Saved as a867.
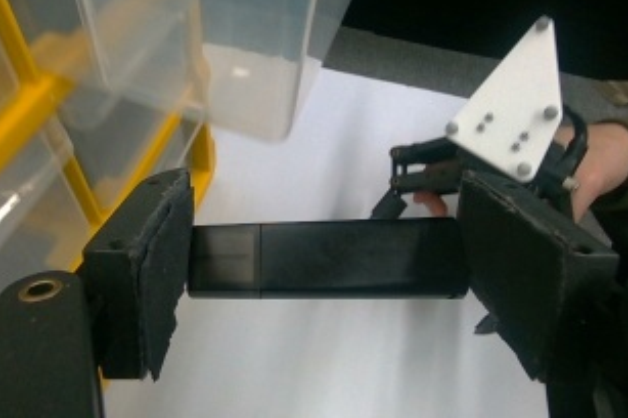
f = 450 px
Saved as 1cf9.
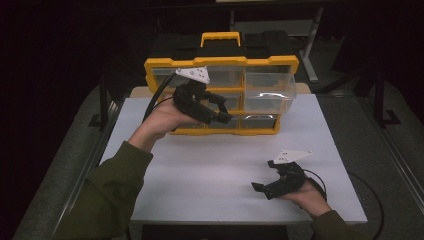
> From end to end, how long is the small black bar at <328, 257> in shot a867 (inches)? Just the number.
2.1
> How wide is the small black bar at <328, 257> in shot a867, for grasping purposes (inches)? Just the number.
0.6
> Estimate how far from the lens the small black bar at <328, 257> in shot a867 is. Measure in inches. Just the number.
3.5
